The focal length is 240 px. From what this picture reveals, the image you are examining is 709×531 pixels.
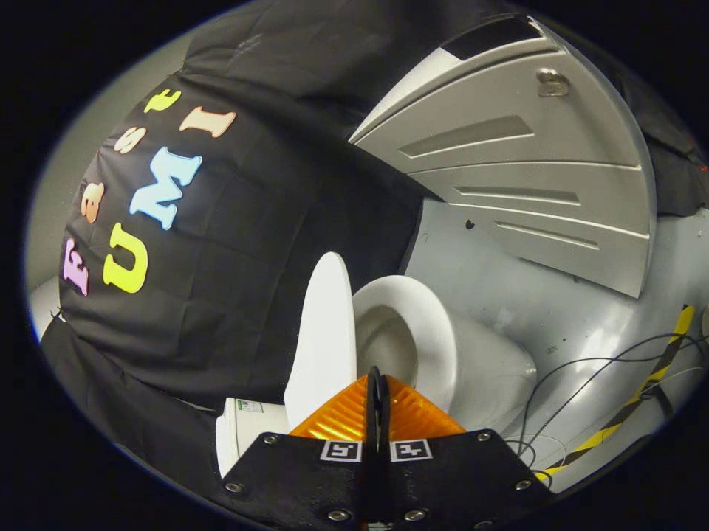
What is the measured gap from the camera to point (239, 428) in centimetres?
38.9

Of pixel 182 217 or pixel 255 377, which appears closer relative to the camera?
pixel 182 217

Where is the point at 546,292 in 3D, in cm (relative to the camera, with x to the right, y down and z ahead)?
(51.4, 7.8, 49.7)

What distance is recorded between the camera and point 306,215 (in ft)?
3.379

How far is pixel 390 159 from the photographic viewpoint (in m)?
0.367

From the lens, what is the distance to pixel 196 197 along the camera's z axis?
0.841 m

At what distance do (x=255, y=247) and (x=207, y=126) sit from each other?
0.746m

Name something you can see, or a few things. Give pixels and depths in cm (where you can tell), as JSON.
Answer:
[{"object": "toilet lid", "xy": [323, 332]}, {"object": "grey ribbed panel", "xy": [523, 170], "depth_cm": 18.7}, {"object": "grey floor", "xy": [560, 295], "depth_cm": 45.5}, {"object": "black cloth wall", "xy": [249, 243], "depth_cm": 95.0}, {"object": "open toilet bowl", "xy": [405, 332]}, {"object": "white tank", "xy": [243, 428], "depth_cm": 39.4}]

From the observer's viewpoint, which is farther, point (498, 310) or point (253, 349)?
point (253, 349)

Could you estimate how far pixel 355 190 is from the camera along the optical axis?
1108 millimetres

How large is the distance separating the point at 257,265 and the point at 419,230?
81.2 cm

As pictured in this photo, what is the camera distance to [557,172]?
0.479ft

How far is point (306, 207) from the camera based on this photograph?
1.026 m

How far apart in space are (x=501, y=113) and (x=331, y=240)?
0.984 metres

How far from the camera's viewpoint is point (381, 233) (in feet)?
3.875

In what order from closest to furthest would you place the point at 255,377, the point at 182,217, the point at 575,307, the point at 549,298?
the point at 575,307 < the point at 549,298 < the point at 182,217 < the point at 255,377

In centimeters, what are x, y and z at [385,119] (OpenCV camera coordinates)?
(3.1, -19.9, 23.6)

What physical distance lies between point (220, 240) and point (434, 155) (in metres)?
0.914
